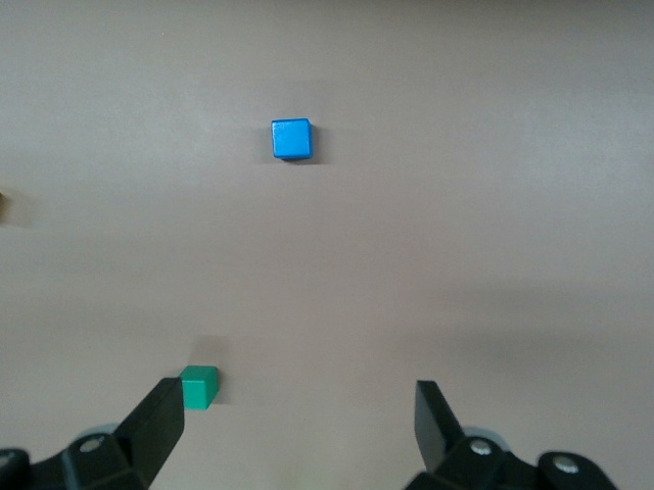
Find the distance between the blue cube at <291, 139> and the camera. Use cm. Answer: 53.6 cm.
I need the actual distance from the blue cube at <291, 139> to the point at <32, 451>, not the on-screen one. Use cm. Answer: 70.7 cm.
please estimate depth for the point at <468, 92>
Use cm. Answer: 55.2 cm.
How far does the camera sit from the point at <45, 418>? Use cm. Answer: 67.7 cm.
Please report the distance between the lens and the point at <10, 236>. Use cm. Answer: 62.5 cm.
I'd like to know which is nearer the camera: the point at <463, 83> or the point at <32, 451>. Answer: The point at <463, 83>.
